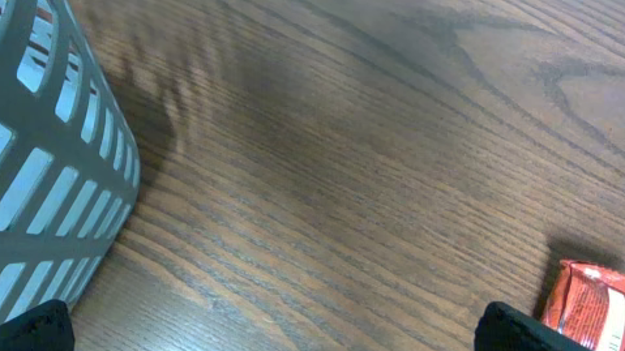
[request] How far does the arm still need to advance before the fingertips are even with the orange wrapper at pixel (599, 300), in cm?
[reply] 11.7
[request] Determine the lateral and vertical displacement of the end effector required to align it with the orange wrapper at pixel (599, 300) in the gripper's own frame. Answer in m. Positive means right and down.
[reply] +0.191, +0.100
